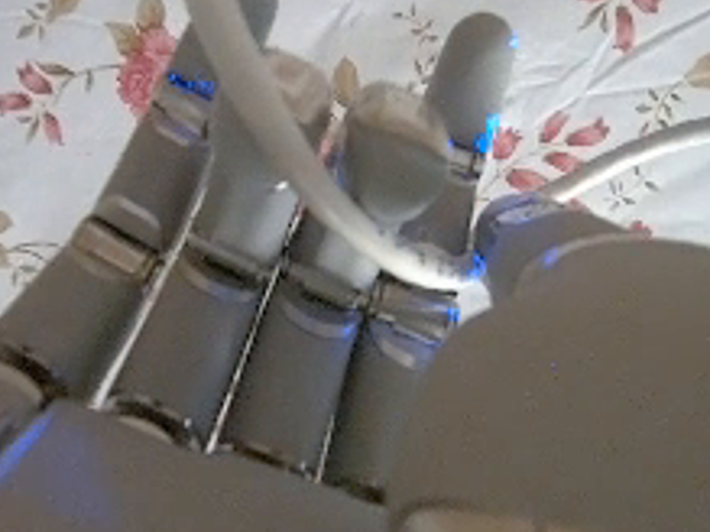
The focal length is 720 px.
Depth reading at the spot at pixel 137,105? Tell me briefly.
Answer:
About 0.44 m from the camera.
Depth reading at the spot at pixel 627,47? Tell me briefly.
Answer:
About 0.44 m from the camera.
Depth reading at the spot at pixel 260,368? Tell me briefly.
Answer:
About 0.11 m from the camera.
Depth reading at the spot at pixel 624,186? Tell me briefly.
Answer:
About 0.46 m from the camera.
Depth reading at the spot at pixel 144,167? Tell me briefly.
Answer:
About 0.11 m from the camera.
